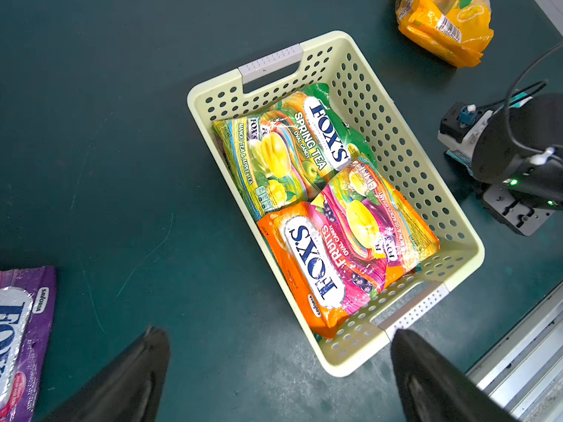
Input: Looking at the picture, is the orange-and-pink bag located at (343,256) down or up from the basket located at (401,142)? Just say which.
Output: Down
Input: Is the gripper pointing at the glossy green bag located at (287,149) with an error of at most 2.1 cm?
Output: Yep
Input: Tell me: does a rightward step of the gripper take it away from the basket located at (401,142)?
Output: Nope
Input: In this image, should the gripper shift left or right to narrow the gap between itself and the orange-and-pink bag located at (343,256)?
Output: Right
